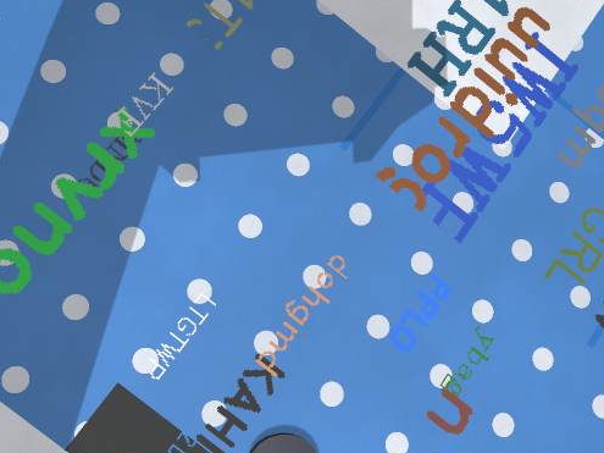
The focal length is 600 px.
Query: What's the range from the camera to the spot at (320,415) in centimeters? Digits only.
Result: 22.2
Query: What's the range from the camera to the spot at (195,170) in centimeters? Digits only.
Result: 22.6
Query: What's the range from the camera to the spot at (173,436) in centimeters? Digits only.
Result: 20.8
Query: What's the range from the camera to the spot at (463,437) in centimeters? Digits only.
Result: 23.3
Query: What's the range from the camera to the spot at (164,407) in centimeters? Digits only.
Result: 20.9
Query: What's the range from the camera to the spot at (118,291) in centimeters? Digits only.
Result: 21.2
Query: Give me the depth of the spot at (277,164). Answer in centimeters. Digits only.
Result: 23.4
